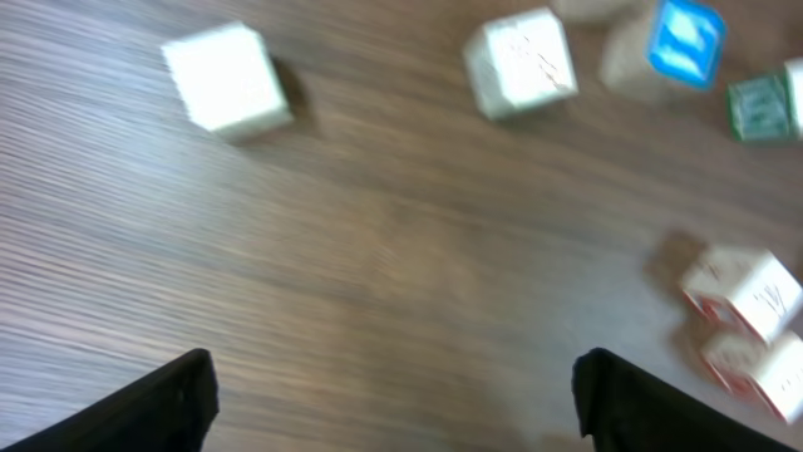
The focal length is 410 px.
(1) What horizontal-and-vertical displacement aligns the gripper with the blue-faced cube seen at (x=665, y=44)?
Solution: Just 11.1 cm to the right and 6.7 cm up.
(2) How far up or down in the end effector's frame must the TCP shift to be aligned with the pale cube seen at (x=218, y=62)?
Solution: The TCP, moving up or down in gripper coordinates to center on the pale cube seen at (x=218, y=62), needs to go 6.2 cm up.
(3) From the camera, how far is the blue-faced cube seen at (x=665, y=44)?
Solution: That's 17.0 cm.
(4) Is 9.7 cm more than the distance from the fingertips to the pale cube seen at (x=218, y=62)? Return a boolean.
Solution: False
